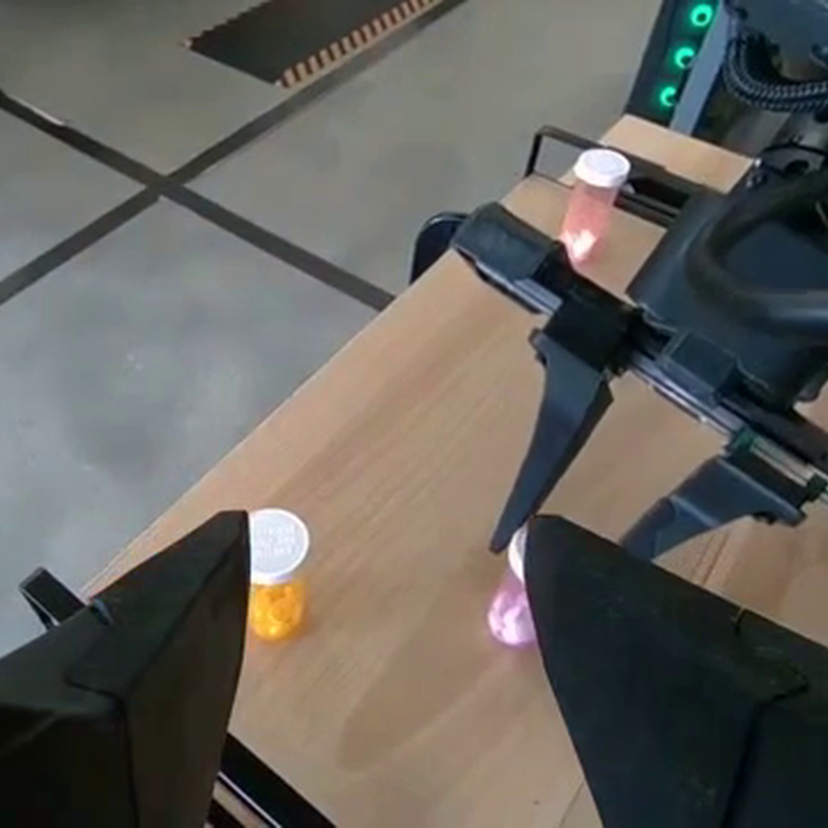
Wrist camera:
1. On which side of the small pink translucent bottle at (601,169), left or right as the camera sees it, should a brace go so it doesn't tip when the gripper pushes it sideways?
right
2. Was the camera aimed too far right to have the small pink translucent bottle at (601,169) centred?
no
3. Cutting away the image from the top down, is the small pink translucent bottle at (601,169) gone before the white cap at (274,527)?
yes
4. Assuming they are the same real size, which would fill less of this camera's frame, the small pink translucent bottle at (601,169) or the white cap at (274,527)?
the small pink translucent bottle
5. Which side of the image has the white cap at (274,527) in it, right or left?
left
